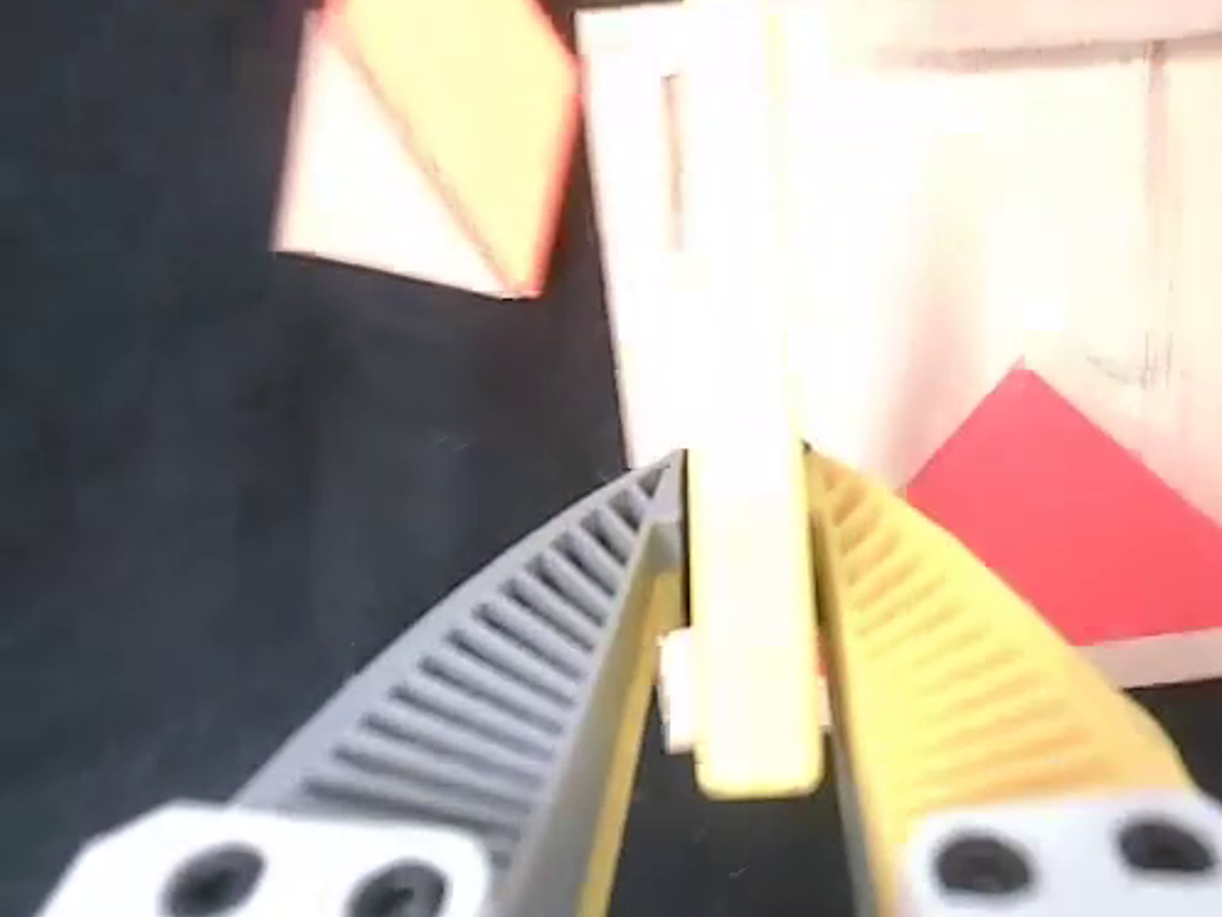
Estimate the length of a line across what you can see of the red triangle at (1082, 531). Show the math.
True size ≈ 5.7 cm
Edges: (958, 429), (1204, 630)
Size in the image = √((1204 − 958)² + (630 − 429)²) = 318 px
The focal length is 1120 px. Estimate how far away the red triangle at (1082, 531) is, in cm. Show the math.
Distance = focal length × true size / size in the image = 1120 × 5.7 / 318 = 20.1 cm
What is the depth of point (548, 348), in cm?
18.2
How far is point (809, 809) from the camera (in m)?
0.203
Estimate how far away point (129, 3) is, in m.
0.169
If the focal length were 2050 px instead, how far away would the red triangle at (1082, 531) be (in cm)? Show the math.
Distance = focal length × true size / size in the image = 2050 × 5.7 / 318 = 36.7 cm
